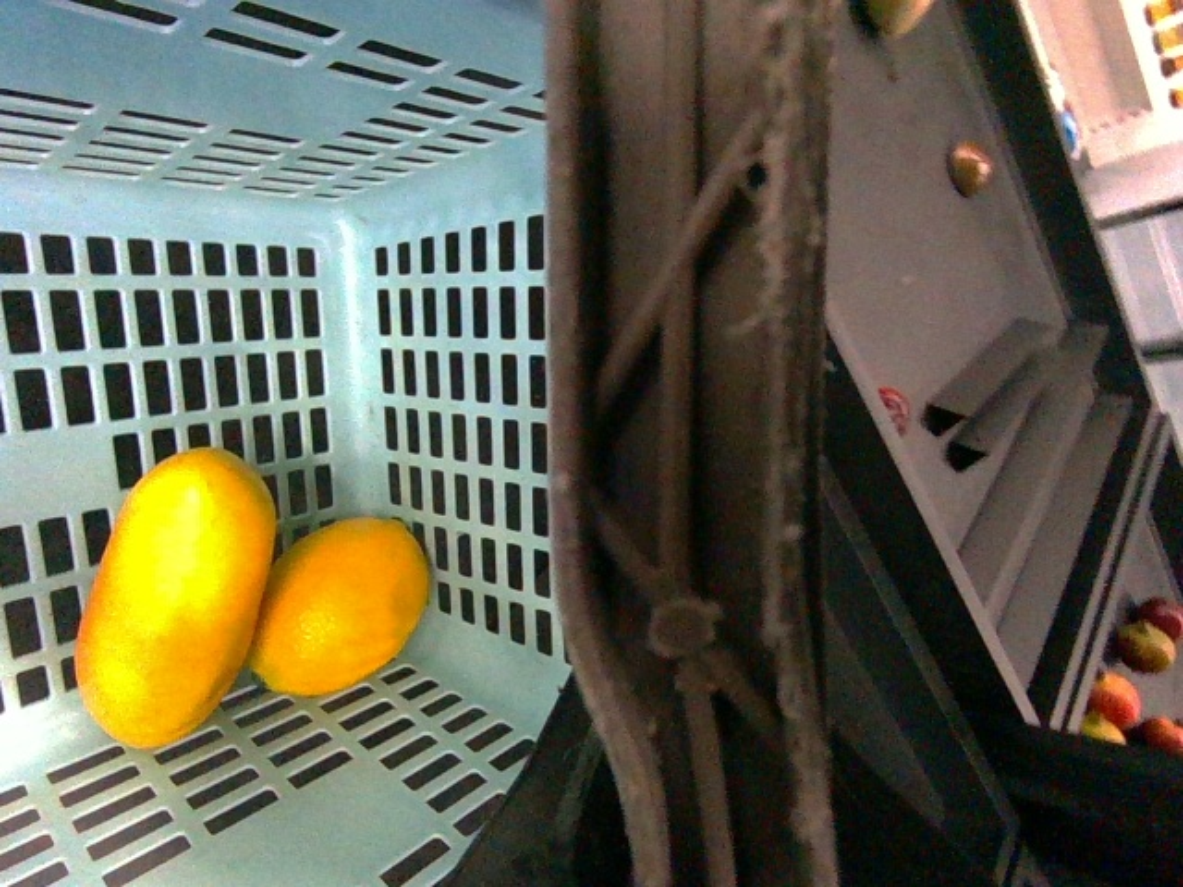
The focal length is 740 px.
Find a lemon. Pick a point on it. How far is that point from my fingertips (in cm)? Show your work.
Where the fingertips would meet: at (655, 608), depth ~ 10.2 cm
Lemon: at (346, 590), depth ~ 29.7 cm
Forward = object depth - fingertip depth = 29.7 - 10.2 = 19.5 cm
Right of the fingertips ~ -10.7 cm
Down from the fingertips ~ 3.4 cm
Distance = sqrt(forward**2 + right**2 + down**2) = sqrt(19.5**2 + (-10.7)**2 + 3.4**2) = 22.5 cm
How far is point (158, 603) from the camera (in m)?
0.252
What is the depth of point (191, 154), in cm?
24.8
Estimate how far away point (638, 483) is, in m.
0.073
